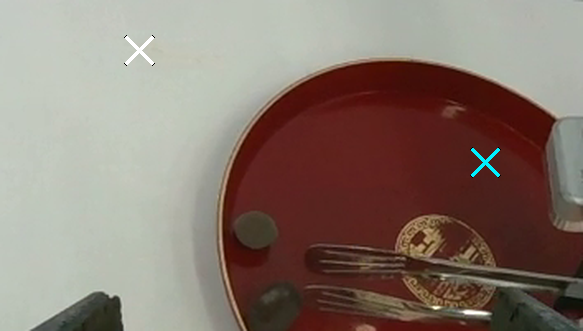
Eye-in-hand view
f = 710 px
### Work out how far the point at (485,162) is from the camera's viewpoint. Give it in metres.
Around 0.510 meters

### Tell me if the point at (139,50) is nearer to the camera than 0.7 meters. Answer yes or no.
Yes

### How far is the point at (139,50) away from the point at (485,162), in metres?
Around 0.254 meters

